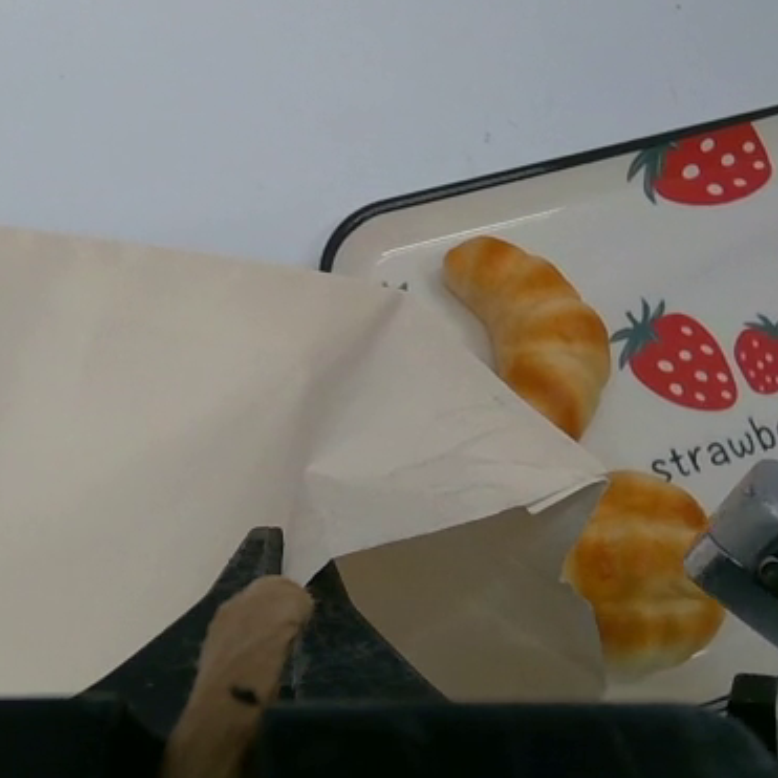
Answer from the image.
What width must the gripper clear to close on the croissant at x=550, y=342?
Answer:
Probably around 44 mm.
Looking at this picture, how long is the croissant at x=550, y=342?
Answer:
Roughly 94 mm.
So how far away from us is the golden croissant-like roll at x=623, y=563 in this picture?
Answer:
It's 313 mm away.
